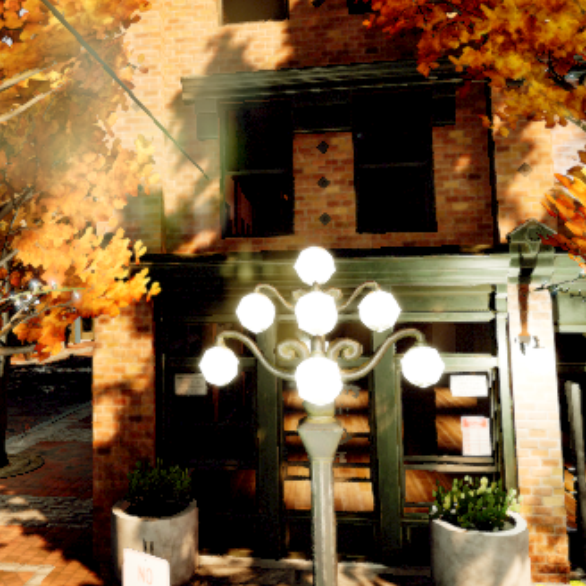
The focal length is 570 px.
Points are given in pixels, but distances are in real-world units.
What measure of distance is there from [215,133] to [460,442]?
9.54 m

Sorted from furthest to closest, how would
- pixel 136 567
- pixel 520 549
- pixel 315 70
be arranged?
pixel 315 70 > pixel 520 549 > pixel 136 567

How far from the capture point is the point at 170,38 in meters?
7.70

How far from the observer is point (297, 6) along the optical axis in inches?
301

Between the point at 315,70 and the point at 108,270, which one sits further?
the point at 315,70

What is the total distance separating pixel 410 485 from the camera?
35.2ft

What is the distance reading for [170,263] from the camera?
24.0ft

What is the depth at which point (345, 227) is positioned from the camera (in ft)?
25.0

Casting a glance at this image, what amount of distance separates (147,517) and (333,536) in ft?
13.2

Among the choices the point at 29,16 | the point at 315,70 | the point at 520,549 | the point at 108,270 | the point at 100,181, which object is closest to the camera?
the point at 29,16

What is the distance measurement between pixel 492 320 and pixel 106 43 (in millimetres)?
5626

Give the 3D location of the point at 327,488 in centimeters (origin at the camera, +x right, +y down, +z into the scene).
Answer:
(19, 117, 363)

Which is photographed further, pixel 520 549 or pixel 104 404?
pixel 104 404

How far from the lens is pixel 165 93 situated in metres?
7.71

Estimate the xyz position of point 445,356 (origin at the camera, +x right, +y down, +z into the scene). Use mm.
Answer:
(1883, 761, 7630)

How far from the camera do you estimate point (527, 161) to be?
7302 mm

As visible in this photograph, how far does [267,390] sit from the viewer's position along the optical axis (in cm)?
760

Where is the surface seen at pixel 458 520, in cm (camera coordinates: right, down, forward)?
(179, 251, 692)

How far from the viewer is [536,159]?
7.30 meters

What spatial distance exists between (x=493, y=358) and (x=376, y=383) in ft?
4.84

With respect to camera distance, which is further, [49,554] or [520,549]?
[49,554]

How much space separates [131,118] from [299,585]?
6248mm

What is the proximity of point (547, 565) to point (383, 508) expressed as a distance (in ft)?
6.33
